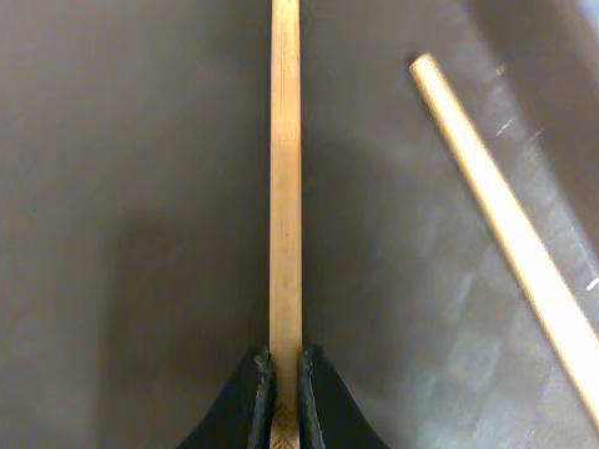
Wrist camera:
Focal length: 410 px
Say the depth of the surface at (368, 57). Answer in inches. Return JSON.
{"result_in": 4.2}
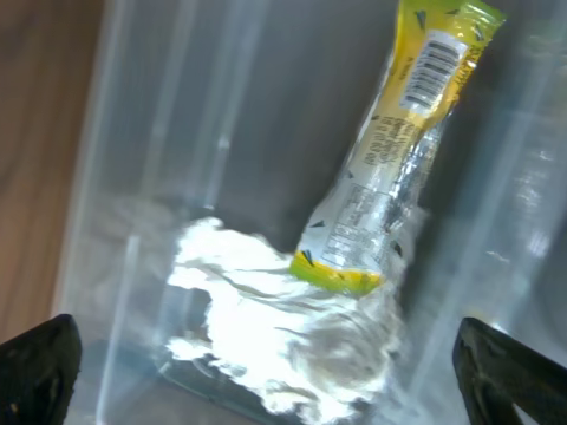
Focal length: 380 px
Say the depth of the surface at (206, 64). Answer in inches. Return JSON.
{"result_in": 8.4}
